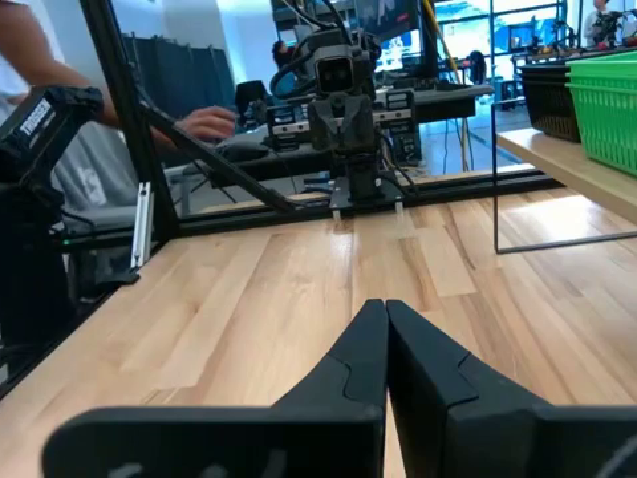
**How far into the scene is the surface at [583, 191], counting from the camera (mm)? Reply in plain English.**
The surface at [583, 191] lies at roughly 288 millimetres from the camera.

**Which of these two is further from the camera: the surface at [585, 28], the surface at [615, 311]? Reply in plain English.**
In terms of distance to the camera, between the surface at [585, 28] and the surface at [615, 311] the larger belongs to the surface at [585, 28].

**what depth is the surface at [307, 36] at
Answer in mm. Reply in plain English.**
The surface at [307, 36] appears at a camera distance of 584 millimetres.

